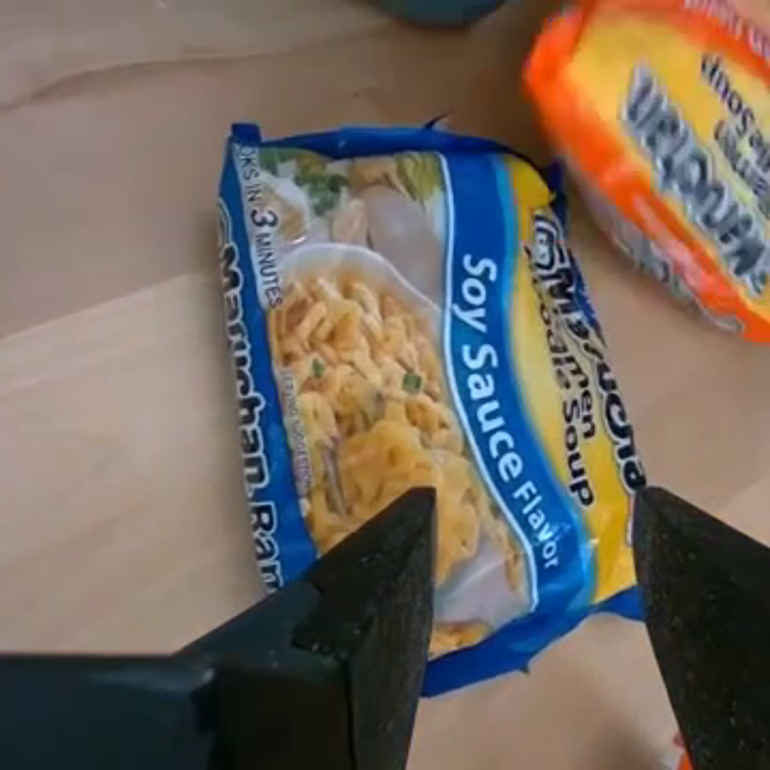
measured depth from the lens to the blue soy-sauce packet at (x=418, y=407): 6.0 inches
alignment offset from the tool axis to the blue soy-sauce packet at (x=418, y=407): 0.8 inches to the left; 0.0 inches up
